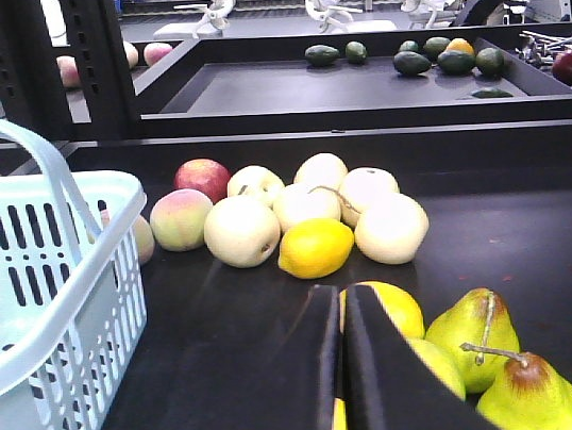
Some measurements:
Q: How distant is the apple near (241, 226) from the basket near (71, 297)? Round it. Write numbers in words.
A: twenty-six centimetres
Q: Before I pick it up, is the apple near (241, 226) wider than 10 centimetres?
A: no
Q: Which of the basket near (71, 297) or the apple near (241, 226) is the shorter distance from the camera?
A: the basket
